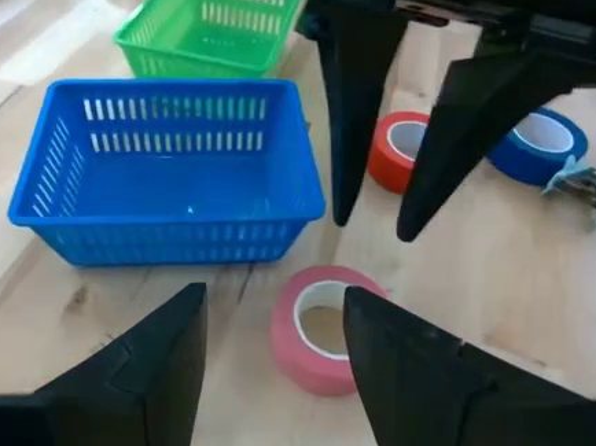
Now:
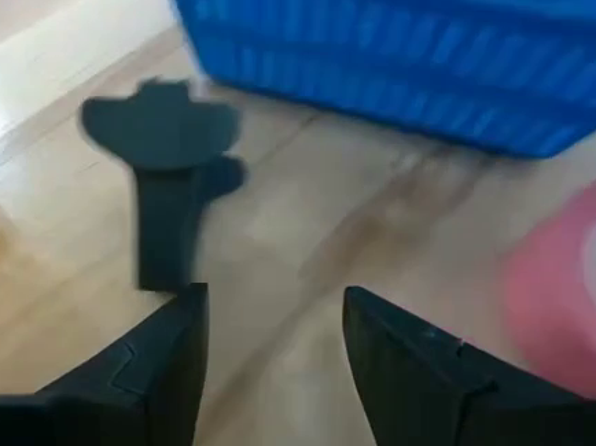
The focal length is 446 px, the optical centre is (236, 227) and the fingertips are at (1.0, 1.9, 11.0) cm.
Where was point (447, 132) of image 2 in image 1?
[223, 260]
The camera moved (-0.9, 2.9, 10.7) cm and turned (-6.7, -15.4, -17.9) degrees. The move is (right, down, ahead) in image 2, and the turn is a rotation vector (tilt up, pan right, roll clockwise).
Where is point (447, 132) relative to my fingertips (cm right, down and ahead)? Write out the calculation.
Match in image 1: (223, 260)
Lens distortion: small
With the camera's turn undone = (223, 260) rotated by (6.7, 15.4, 17.9) degrees = (341, 222)
Shift in x = 341 - 447 = -106 px
Pixels from centre = 341 - 236 = 105 px
Depth = (focal length × move right - pixels from centre × move ahead) / shift = (446 × (-0.9) - 105 × 10.7) / (-106) = (-401.4 - 1123.5) / (-106) = -1524.9 / (-106) = 14.4 cm
Right of the camera = (x - centre x) × depth / focal length = (447 - 236) × 14.4 / 446 = 6.8 cm
Down from the camera = (y - centre y) × depth / focal length = (132 - 227) × 14.4 / 446 = -3.1 cm
From the fingertips = (right, down, depth) - fingertips = (6.8, -3.1, 14.4) - (1.0, 1.9, 11.0) = (5.8, -5.0, 3.4) cm
Would closing now pinch that exact spot? no
